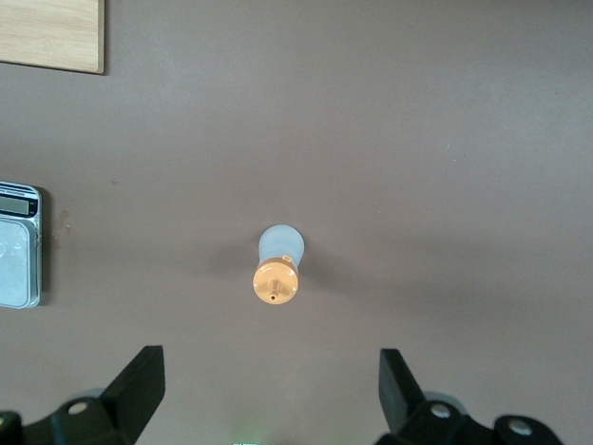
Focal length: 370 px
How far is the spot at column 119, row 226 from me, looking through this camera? 58.9 centimetres
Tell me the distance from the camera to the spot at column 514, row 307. 59.5 centimetres
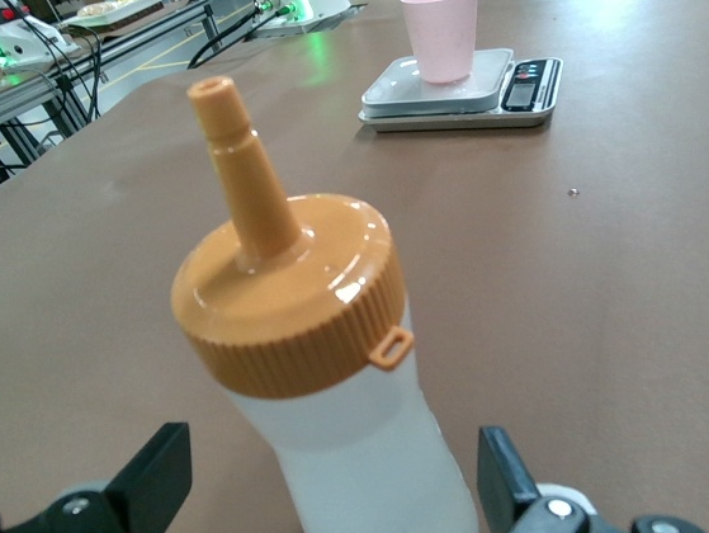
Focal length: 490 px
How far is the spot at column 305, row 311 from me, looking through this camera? 9.5 centimetres
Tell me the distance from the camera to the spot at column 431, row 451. 15.1 centimetres
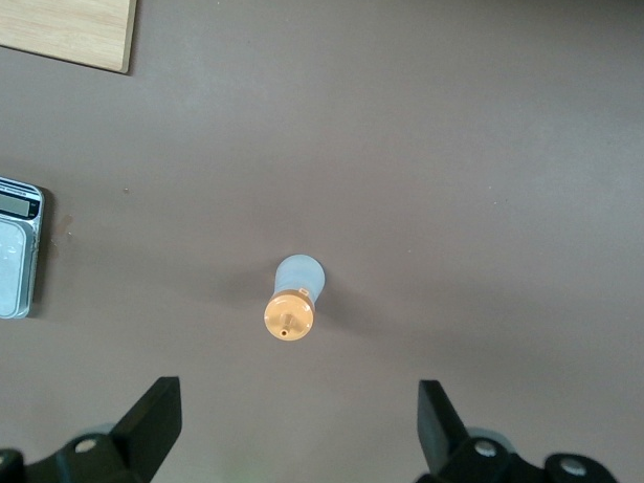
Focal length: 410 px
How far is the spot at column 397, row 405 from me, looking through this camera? 62.2 centimetres
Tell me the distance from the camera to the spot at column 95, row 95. 55.9 centimetres
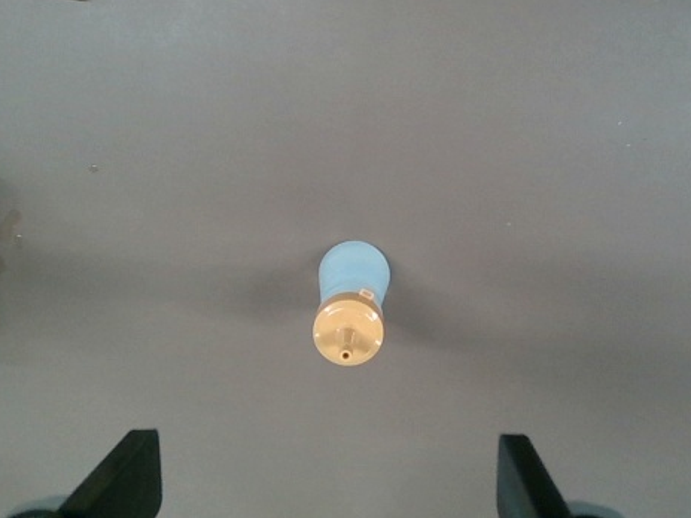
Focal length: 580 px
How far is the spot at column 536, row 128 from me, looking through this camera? 53.5 centimetres
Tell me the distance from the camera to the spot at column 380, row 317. 43.8 centimetres
